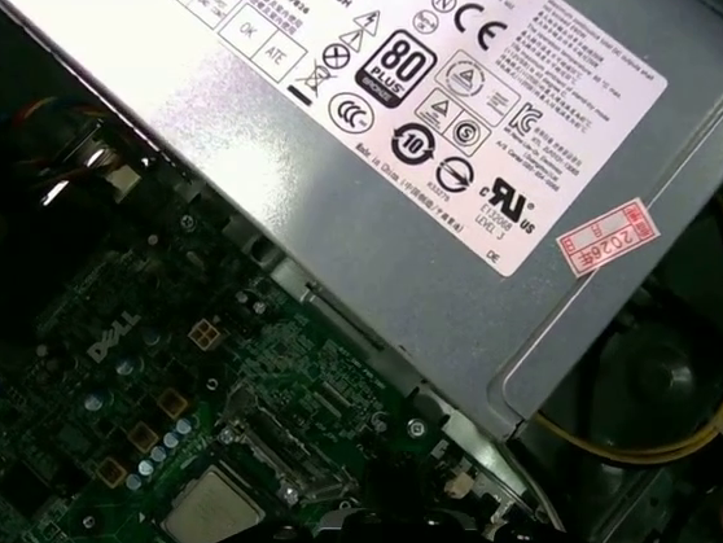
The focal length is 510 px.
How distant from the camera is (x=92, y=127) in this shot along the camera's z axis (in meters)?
0.191

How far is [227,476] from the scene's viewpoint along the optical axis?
20.6 centimetres

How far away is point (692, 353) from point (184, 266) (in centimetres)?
22.9

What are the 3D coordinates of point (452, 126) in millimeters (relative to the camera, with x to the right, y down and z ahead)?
(15, -23, 83)

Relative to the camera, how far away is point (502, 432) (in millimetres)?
76

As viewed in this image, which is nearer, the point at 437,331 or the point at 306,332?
the point at 437,331

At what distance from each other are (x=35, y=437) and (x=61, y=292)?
0.062 m

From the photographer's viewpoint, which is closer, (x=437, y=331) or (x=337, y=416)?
(x=437, y=331)

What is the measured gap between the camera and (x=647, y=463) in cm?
15.9

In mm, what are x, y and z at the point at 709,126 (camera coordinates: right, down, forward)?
(56, -23, 82)

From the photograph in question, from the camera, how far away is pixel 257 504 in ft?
0.671

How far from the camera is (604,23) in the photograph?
0.278 ft

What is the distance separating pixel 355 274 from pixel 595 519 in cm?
20.0

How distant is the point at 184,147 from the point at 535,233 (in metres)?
0.058

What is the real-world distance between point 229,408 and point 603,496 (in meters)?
0.165

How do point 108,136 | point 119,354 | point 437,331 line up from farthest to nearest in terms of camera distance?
point 119,354 → point 108,136 → point 437,331

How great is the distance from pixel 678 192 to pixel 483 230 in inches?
1.25

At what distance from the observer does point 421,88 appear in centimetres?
8.4

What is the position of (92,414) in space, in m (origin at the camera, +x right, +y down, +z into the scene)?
(-0.114, 0.061, 0.215)

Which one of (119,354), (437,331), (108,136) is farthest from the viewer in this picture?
(119,354)

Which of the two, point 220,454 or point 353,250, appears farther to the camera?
point 220,454

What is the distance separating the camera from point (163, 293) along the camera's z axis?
0.222 metres

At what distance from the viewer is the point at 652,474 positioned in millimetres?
217
